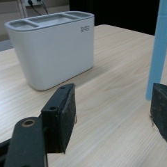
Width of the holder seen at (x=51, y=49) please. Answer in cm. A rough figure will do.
14 cm

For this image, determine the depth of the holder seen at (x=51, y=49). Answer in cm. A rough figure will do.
25 cm

